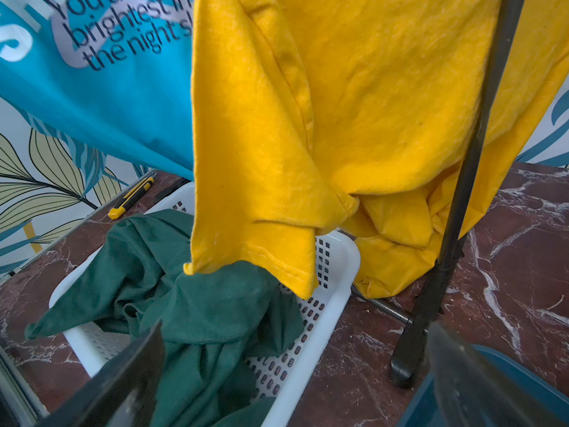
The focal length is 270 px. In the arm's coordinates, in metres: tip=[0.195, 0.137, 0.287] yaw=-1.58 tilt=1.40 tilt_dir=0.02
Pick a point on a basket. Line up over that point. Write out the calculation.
Basket: at (297, 365)
Where the gripper would land: below the picture
Offset right in the picture ≈ -0.024 m
Offset up in the picture ≈ 0.061 m
Picture right, in the arm's axes = (cos(yaw), sin(yaw)) = (cos(-1.58), sin(-1.58)) = (-0.009, -1.000)
Picture up, in the arm's axes = (-sin(yaw), cos(yaw)) = (1.000, -0.009)
Move = offset right * picture right + offset up * picture up = -0.024 * (-0.009, -1.000) + 0.061 * (1.000, -0.009) = (0.061, 0.023) m
Target = tip + move = (0.195, 0.137) + (0.061, 0.023) = (0.256, 0.160) m
Distance to move = sqrt(0.061^2 + 0.023^2) = 0.065 m
Lined up to begin with (within 0.02 m)? 0.065 >= 0.02, so no
